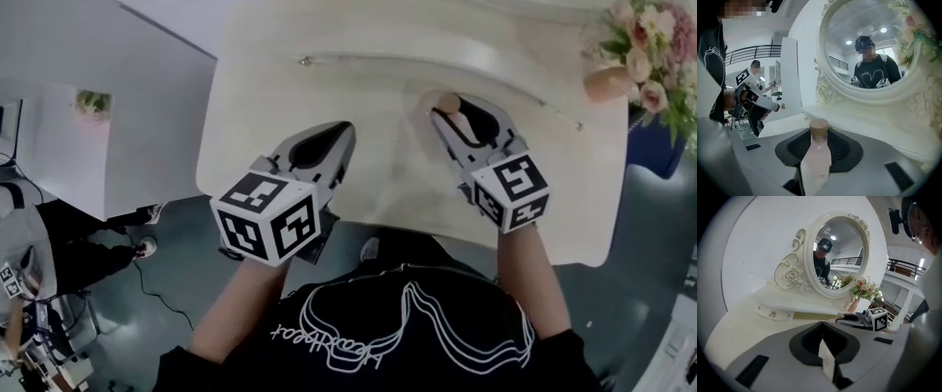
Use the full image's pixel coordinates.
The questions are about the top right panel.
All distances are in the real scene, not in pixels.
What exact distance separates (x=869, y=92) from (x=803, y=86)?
2.200 feet

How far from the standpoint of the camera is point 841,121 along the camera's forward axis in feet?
0.609

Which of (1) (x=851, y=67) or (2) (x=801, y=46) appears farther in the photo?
(2) (x=801, y=46)

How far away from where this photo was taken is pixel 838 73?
0.960 ft

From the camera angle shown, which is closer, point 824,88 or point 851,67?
point 851,67

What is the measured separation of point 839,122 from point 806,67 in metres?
0.578

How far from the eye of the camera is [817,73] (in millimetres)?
413

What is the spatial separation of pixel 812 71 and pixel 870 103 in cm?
44.5

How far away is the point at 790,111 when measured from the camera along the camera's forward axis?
80.0cm

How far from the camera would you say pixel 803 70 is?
0.660 meters

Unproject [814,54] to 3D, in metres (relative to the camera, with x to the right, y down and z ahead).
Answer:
(-0.039, -0.338, 0.407)

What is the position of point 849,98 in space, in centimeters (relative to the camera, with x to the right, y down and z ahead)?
(12.1, 0.3, 22.6)

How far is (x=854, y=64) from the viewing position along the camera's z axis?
0.730 feet

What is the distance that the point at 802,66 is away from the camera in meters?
0.657

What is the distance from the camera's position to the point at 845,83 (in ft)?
0.809

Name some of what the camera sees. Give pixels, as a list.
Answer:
- small container (816, 158)

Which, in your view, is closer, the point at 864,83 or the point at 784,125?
the point at 864,83

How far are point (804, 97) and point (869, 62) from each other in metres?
0.716
